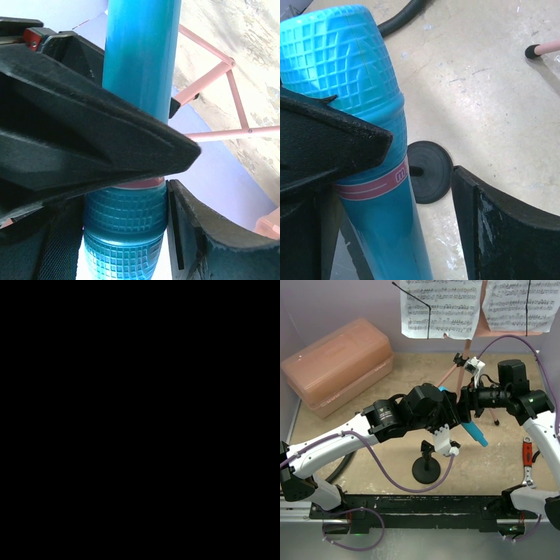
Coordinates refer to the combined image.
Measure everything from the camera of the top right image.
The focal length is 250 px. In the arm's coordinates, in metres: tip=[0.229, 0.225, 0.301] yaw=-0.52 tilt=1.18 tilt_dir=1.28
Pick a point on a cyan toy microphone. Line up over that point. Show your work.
Cyan toy microphone: at (383, 233)
Spot straight below the gripper: (398, 169)
Gap right in the image ≈ 0.007 m, after correcting for the viewing angle (in raw pixels, the point is left of the landing spot)
Gap up in the image ≈ -0.033 m
Image right, in the arm's axes = (cos(yaw), sin(yaw)) = (cos(-0.52), sin(-0.52)) = (0.868, -0.497)
Image up, in the arm's axes = (-sin(yaw), cos(yaw)) = (0.497, 0.868)
Move = gap right × image right + gap up × image up = 0.007 × (0.868, -0.497) + (-0.033) × (0.497, 0.868) = (-0.010, -0.032) m
New position = tip + move = (0.229, 0.225) + (-0.010, -0.032) = (0.219, 0.193) m
Distance to move = √((-0.010)² + (-0.032)²) = 0.034 m
Lined up already (within 0.02 m)? 0.034 ≥ 0.02, so no
